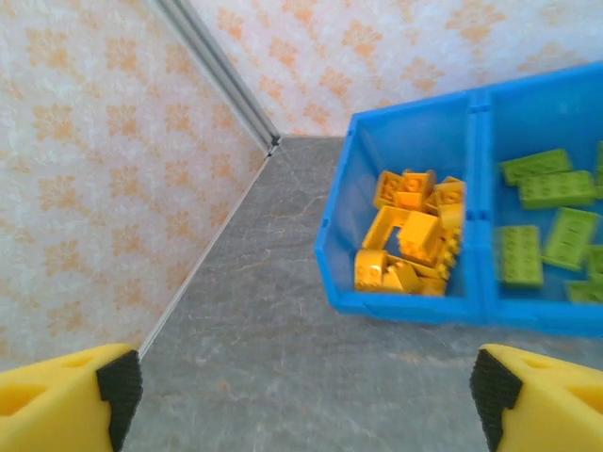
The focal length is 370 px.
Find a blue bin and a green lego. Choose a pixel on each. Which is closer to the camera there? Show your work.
Blue bin: pixel (424, 136), depth: about 45.5 cm
Green lego: pixel (575, 228), depth: about 35.9 cm
Depths: 35.9 < 45.5
Closer to the camera: green lego
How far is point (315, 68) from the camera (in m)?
0.565
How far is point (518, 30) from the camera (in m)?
0.378
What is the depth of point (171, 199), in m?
0.651
